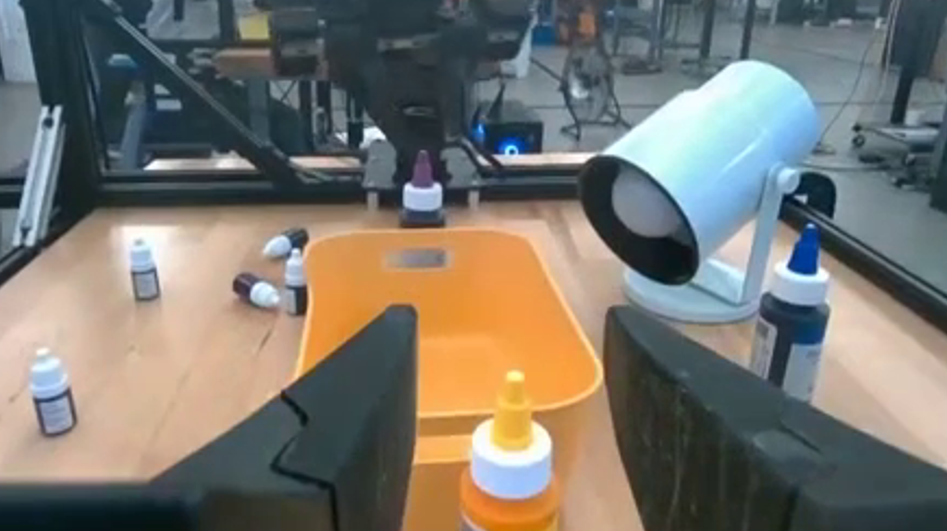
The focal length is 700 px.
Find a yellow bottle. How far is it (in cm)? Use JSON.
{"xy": [510, 492], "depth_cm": 22.7}
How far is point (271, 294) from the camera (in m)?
0.534
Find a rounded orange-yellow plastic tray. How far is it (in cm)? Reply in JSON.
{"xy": [466, 273], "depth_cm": 45.7}
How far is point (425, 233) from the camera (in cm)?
44.5
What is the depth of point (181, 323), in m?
0.516
